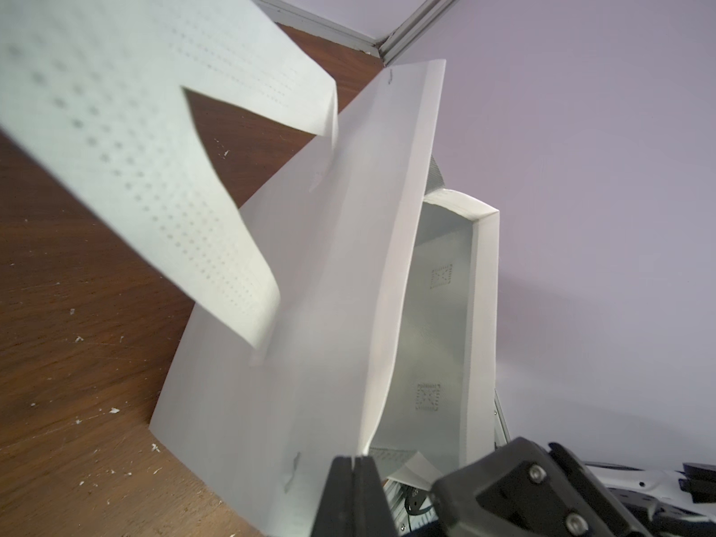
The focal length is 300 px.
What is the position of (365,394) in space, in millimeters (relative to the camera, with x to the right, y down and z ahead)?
(2, 38, 95)

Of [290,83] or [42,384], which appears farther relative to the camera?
[42,384]

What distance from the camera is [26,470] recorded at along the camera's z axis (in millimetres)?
217

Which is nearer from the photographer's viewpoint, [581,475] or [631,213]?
[581,475]

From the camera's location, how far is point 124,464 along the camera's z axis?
0.841ft

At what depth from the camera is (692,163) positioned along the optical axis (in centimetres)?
44.2

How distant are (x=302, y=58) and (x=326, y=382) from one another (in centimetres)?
11.8

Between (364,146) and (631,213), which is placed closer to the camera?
(364,146)

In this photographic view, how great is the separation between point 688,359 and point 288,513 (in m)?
0.65

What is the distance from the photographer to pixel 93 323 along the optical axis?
0.27m

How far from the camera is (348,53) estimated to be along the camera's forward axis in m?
0.63

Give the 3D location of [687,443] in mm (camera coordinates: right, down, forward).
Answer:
(533, 264, 476)

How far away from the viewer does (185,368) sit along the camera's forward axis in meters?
0.26

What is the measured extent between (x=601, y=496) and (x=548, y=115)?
0.58 meters

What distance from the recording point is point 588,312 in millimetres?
547

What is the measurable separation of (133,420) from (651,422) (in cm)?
75.7

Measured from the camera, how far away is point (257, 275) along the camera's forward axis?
104 millimetres

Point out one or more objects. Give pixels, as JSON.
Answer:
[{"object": "delivery bag", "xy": [323, 297]}]
